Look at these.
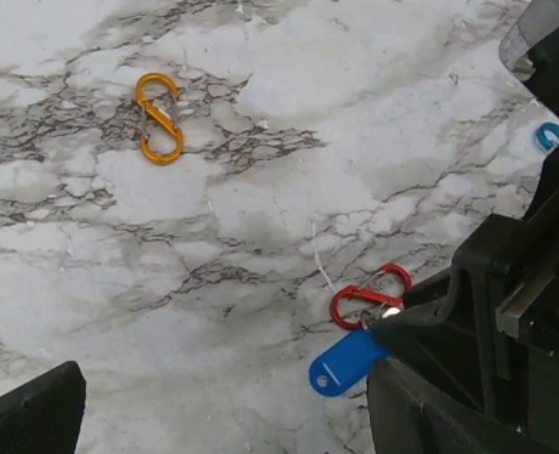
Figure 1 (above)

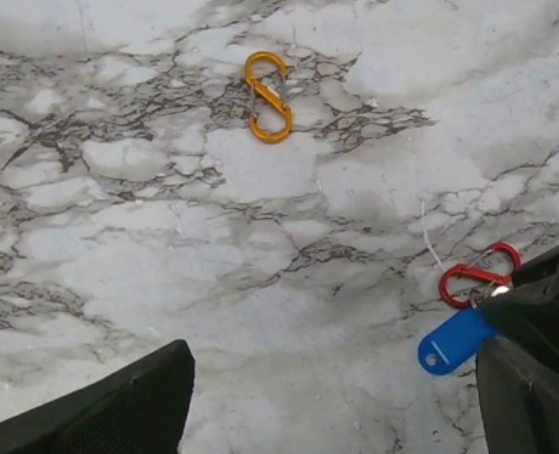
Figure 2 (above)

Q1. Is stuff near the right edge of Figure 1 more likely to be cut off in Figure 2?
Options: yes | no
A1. yes

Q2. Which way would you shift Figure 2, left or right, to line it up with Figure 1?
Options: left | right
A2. left

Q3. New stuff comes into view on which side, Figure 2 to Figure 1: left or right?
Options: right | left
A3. right

